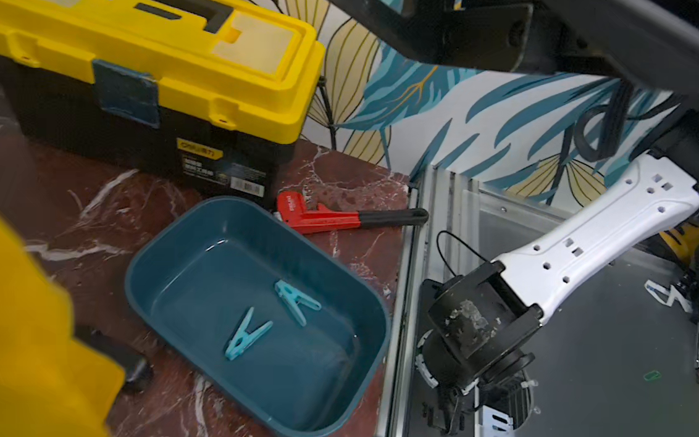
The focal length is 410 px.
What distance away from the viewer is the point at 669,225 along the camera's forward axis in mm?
376

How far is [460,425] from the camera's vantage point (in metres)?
0.432

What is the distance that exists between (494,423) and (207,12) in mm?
539

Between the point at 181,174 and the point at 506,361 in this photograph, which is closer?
the point at 506,361

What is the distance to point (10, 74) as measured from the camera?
0.429 meters

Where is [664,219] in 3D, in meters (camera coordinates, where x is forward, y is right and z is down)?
(0.368, 0.269, 0.001)

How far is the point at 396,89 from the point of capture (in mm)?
606

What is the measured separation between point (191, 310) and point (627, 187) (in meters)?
0.436

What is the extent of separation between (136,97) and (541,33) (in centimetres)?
40.7

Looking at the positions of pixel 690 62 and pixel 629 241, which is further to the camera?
pixel 629 241

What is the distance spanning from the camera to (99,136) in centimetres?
48.8

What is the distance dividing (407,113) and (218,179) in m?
0.296

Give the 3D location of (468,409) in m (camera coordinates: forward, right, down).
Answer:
(0.444, 0.125, 0.189)

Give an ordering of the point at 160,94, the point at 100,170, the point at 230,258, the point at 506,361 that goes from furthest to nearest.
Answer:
the point at 100,170, the point at 230,258, the point at 160,94, the point at 506,361

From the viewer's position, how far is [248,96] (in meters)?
0.418

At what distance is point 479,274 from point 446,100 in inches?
12.15

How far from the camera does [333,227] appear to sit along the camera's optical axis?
21.53 inches

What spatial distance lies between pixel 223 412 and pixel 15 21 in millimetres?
413

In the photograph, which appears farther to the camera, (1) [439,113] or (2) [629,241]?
(1) [439,113]

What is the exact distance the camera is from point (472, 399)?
1.477ft

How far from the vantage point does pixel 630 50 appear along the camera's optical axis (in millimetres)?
79

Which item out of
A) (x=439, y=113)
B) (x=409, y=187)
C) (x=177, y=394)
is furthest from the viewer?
(x=409, y=187)

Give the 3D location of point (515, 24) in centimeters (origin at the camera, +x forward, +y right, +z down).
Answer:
(13.9, 5.5, -6.0)
